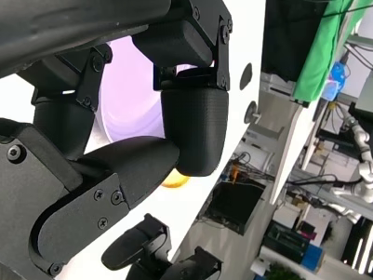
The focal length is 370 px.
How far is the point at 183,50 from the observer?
0.404 ft

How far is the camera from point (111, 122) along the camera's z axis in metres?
0.350

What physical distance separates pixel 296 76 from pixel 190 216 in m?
0.589

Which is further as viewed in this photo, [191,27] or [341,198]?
[341,198]

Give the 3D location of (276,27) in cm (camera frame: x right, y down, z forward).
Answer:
(25.0, -31.3, 100.6)

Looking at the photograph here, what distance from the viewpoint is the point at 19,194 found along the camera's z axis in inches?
3.20

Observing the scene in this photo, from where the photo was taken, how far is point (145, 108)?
40.4 cm

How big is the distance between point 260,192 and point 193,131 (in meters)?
2.895

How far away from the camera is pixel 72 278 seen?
0.435m

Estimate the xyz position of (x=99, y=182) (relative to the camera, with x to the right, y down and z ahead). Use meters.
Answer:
(-0.023, 0.011, 0.098)

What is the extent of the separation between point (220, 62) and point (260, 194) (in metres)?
2.895

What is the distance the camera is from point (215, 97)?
139 millimetres

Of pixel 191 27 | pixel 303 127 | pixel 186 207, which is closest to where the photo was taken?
pixel 191 27

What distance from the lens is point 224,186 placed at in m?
2.971

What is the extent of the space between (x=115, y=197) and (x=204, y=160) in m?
0.047

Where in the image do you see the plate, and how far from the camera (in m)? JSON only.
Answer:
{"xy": [130, 92], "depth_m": 0.366}

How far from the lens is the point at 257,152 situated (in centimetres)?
268.1

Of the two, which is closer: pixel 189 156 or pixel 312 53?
pixel 189 156
